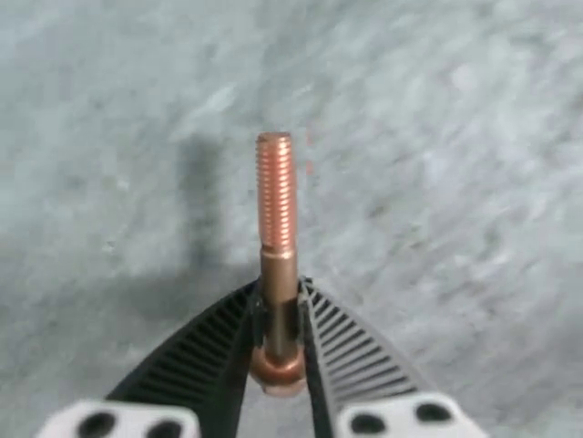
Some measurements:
Query: How far off is point (405,131) from whoever took this picture?
A) 0.122 metres B) 0.062 metres
Result: A) 0.122 metres
Query: What's the length of the vector from point (181,23) to point (504,118)?
A) 0.095 metres B) 0.064 metres
Result: A) 0.095 metres
Query: camera distance: point (457,88) less than point (506,381)?
A) No B) Yes
Result: B) Yes
Query: Check whether the distance from the camera to point (181,23) is below 0.05 metres.
A) No B) Yes
Result: A) No
Query: Is point (424,245) more in the foreground than point (566,416)?
A) No B) Yes
Result: B) Yes
